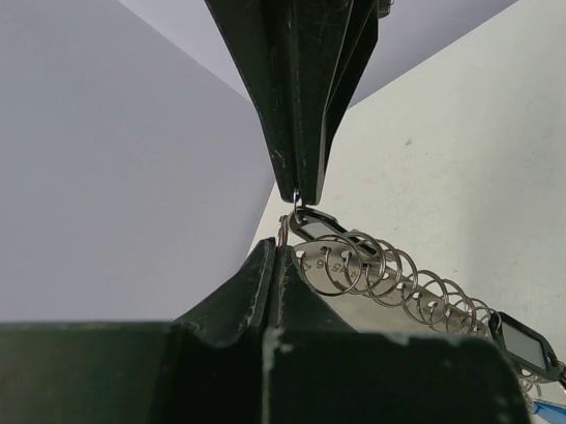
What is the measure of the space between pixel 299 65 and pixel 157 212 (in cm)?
67.0

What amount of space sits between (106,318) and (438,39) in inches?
28.21

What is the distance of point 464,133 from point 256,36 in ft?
1.440

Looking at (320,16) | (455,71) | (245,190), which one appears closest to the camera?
(320,16)

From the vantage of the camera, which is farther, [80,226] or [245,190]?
[245,190]

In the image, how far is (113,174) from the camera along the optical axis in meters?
0.714

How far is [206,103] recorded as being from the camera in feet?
2.865

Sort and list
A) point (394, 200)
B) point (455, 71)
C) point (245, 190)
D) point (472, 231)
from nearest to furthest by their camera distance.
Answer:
1. point (472, 231)
2. point (394, 200)
3. point (455, 71)
4. point (245, 190)

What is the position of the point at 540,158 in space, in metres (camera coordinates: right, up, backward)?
(0.249, 0.051, -0.384)

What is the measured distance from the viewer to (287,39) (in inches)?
4.84

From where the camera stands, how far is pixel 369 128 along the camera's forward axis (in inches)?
27.23

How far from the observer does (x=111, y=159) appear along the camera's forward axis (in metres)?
0.719

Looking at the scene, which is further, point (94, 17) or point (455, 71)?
point (94, 17)

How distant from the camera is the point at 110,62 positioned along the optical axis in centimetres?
76.2

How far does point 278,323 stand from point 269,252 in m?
0.054

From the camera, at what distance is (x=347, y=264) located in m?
0.154

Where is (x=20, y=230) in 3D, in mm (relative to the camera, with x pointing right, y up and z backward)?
(-392, -27, -609)

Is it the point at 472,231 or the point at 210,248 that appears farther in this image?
the point at 210,248

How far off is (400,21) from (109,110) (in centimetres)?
53.7

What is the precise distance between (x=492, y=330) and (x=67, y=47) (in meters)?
0.797

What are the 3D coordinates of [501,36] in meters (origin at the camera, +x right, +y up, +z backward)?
(0.294, 0.236, -0.534)

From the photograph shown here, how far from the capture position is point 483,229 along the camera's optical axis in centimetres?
39.5

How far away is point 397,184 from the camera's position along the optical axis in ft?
1.790
